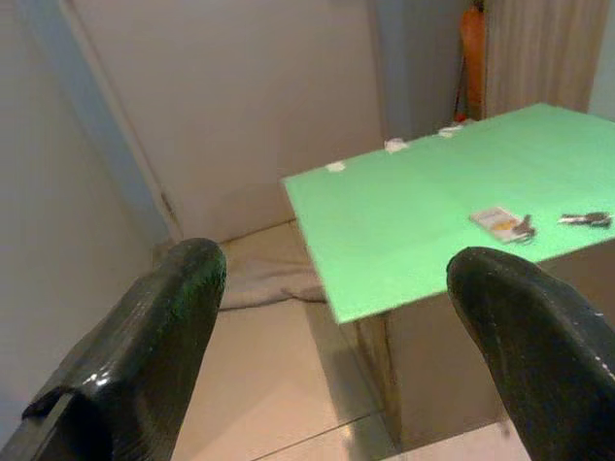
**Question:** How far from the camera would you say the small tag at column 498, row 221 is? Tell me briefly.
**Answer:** The camera is separated from the small tag at column 498, row 221 by 54.1 cm.

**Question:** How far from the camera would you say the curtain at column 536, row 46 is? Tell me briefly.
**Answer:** The camera is separated from the curtain at column 536, row 46 by 96.8 cm.

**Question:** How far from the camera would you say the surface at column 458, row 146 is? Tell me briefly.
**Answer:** The camera is separated from the surface at column 458, row 146 by 79.5 cm.

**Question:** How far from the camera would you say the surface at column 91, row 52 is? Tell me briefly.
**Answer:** The camera is separated from the surface at column 91, row 52 by 114.6 cm.

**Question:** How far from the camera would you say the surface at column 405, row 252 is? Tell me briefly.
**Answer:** The camera is separated from the surface at column 405, row 252 by 52.5 cm.

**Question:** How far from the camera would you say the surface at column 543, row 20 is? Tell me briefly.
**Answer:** The camera is separated from the surface at column 543, row 20 by 92.9 cm.

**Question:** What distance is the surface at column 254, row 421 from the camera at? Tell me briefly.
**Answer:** In camera coordinates, the surface at column 254, row 421 has a depth of 90.1 cm.

